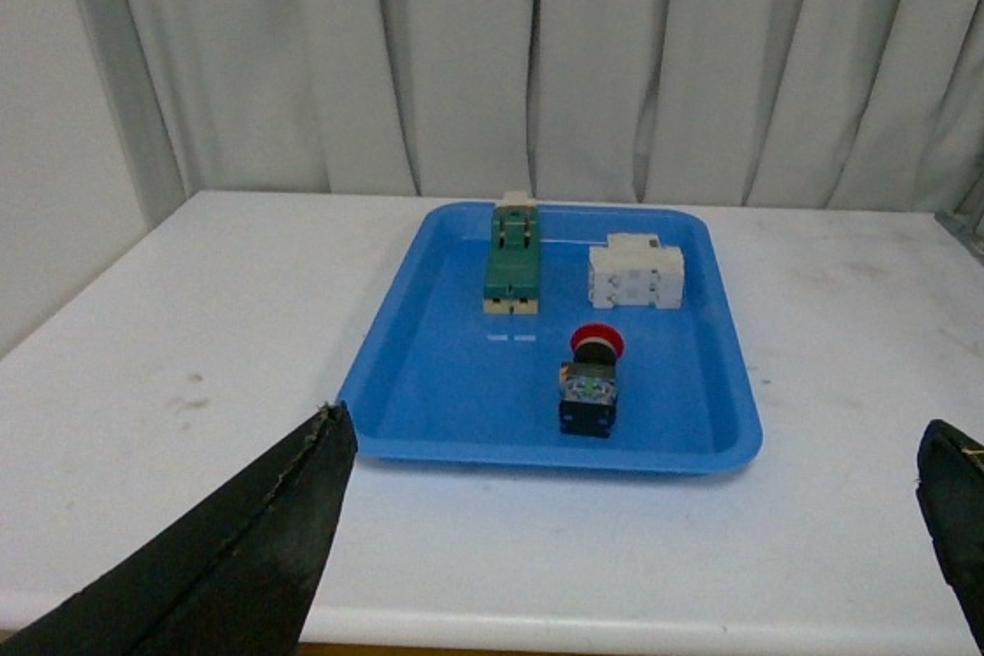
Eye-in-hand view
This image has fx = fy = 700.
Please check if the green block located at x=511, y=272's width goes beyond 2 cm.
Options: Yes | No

Yes

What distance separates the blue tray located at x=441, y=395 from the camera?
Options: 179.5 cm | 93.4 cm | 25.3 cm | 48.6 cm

48.6 cm

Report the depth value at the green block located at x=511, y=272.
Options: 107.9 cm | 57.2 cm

57.2 cm

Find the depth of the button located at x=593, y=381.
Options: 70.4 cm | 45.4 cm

45.4 cm

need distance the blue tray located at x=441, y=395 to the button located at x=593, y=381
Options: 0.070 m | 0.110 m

0.110 m

